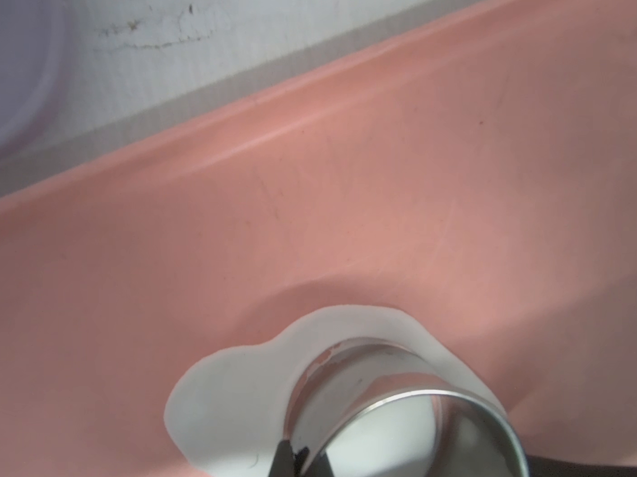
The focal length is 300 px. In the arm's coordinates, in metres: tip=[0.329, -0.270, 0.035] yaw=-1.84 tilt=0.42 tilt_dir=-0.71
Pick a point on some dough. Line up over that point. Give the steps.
Dough: pixel (230, 397)
Where the gripper would land: (269, 407)
Gap right in the picture ≈ -0.015 m
Gap up in the picture ≈ 0.005 m
Picture right, in the arm's axes = (cos(yaw), sin(yaw)) = (cos(-1.84), sin(-1.84)) = (-0.266, -0.964)
Picture up, in the arm's axes = (-sin(yaw), cos(yaw)) = (0.964, -0.266)
Move = gap right × picture right + gap up × picture up = -0.015 × (-0.266, -0.964) + 0.005 × (0.964, -0.266) = (0.009, 0.013) m
New position = tip + move = (0.329, -0.270) + (0.009, 0.013) = (0.338, -0.257) m
Length of the move = √(0.009² + 0.013²) = 0.016 m
Lined up before moving (within 0.02 m)? 0.016 < 0.02, so yes
